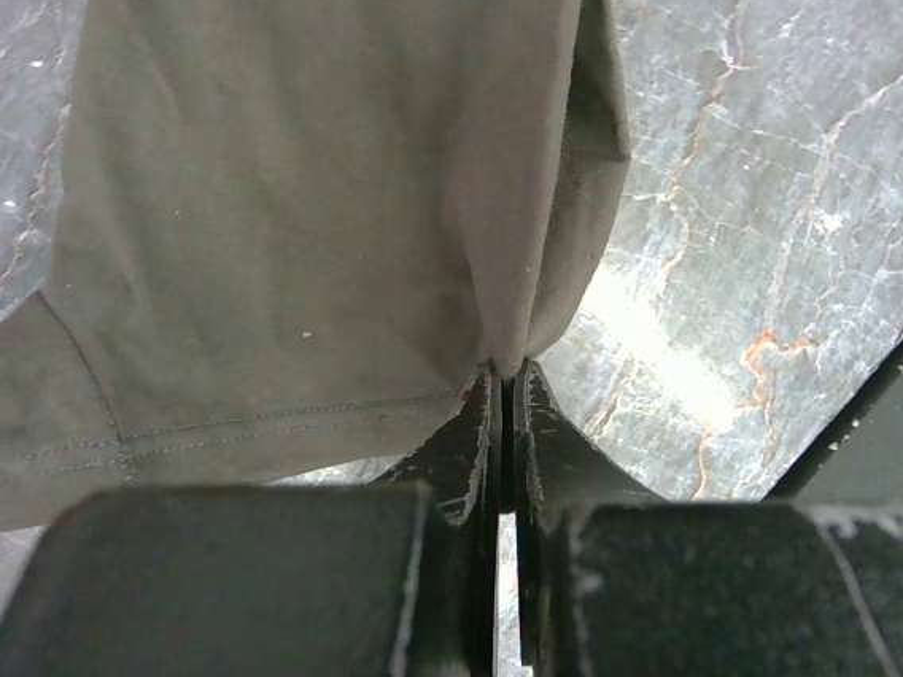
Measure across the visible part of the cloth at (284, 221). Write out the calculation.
Actual span ≈ 15.7 cm
Endpoints: (59, 221), (611, 221)
Span in the image = 611 - 59 = 552 px
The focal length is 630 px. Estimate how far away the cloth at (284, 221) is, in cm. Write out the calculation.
Depth = focal length · actual span / span in the image = 630 · 15.7 / 552 = 17.9 cm
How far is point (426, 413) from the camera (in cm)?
18.5
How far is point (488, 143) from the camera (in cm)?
17.4
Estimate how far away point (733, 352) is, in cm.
21.2
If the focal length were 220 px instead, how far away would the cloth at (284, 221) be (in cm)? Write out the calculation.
Depth = focal length · actual span / span in the image = 220 · 15.7 / 552 = 6.3 cm
